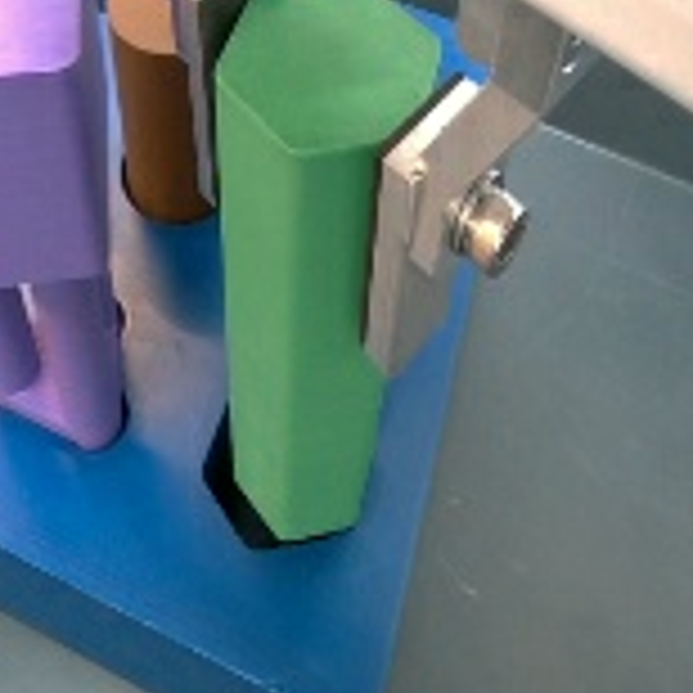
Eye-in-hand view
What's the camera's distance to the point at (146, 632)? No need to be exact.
About 7 in
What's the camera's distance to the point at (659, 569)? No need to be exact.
About 10 in
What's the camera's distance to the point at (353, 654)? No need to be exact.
About 7 in
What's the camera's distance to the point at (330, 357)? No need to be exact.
About 6 in
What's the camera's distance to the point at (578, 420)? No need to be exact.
About 11 in
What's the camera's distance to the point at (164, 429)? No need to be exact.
About 8 in
